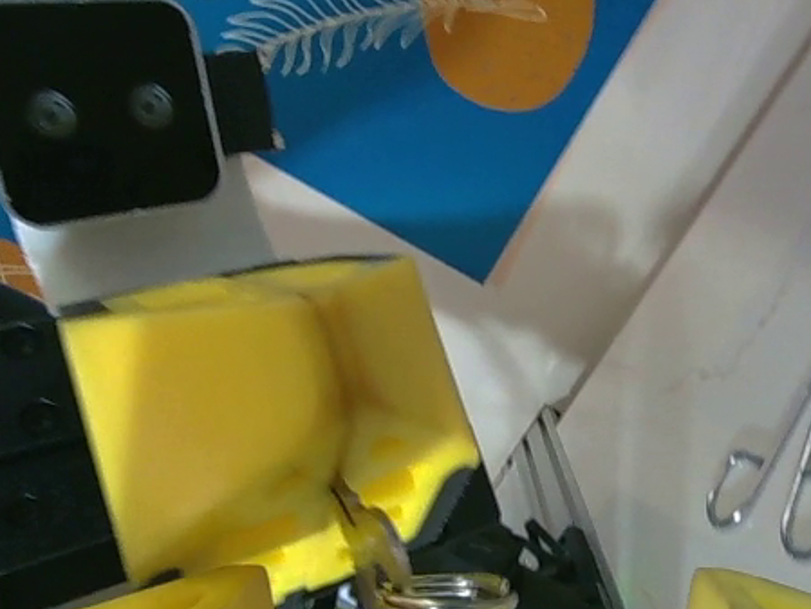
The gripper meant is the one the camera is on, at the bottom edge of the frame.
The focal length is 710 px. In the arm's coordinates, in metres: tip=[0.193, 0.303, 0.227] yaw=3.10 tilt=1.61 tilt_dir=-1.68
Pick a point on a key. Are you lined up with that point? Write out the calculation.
Key: pixel (369, 537)
Spot straight below the gripper: (479, 600)
Error right in the image ≈ -0.007 m
Error up in the image ≈ 0.011 m
Image right, in the arm's axes = (cos(yaw), sin(yaw)) = (cos(3.10), sin(3.10)) = (-0.999, 0.042)
Image up, in the arm's axes = (-sin(yaw), cos(yaw)) = (-0.042, -0.999)
Move = error right * image right + error up * image up = -0.007 * (-0.999, 0.042) + 0.011 * (-0.042, -0.999) = (0.007, -0.011) m
Goal = tip + move = (0.193, 0.303) + (0.007, -0.011) = (0.200, 0.292) m
Length of the move = sqrt(0.007^2 + (-0.011)^2) = 0.013 m
Lined up (within 0.02 m)? 0.013 < 0.02, so yes
